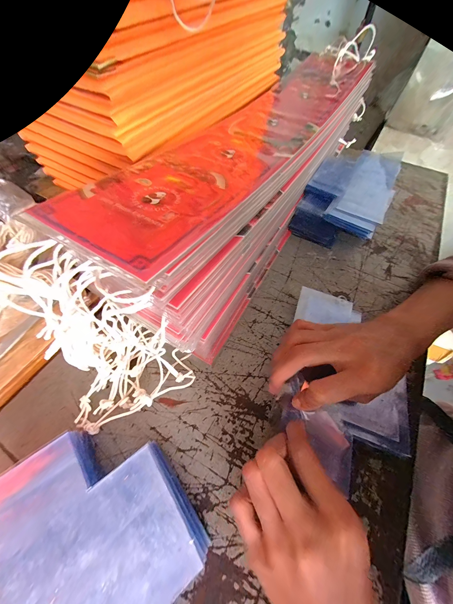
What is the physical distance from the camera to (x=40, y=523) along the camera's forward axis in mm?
146

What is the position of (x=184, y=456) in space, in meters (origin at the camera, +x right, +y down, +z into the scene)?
(-0.037, 0.135, 0.190)

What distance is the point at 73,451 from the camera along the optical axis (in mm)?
166

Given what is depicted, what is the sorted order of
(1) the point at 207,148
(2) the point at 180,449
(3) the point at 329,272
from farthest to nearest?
(3) the point at 329,272
(1) the point at 207,148
(2) the point at 180,449

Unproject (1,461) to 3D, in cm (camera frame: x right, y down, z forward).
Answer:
(-19.4, 13.7, 18.6)

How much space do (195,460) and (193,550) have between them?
0.176 feet

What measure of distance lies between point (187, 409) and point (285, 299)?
0.167 m

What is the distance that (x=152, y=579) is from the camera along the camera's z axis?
0.437 feet

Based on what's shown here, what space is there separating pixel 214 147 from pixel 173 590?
1.147 ft

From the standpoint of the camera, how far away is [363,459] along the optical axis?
0.188 metres

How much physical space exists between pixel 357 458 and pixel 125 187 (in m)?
0.296

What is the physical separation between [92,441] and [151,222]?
19.9 centimetres

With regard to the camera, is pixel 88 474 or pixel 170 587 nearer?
pixel 170 587

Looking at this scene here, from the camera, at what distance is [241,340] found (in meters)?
0.245

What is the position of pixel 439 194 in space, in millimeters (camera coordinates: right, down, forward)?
(378, -192, 384)

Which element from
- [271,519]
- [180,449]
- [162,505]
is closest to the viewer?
[271,519]

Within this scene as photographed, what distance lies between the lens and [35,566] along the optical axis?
0.444 ft

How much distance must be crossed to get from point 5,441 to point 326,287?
1.213ft

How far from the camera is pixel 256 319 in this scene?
10.16 inches

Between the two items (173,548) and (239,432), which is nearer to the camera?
(173,548)

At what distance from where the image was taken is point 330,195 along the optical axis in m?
0.308

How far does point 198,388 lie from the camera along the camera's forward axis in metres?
0.218

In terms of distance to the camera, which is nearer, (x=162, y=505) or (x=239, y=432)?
(x=162, y=505)
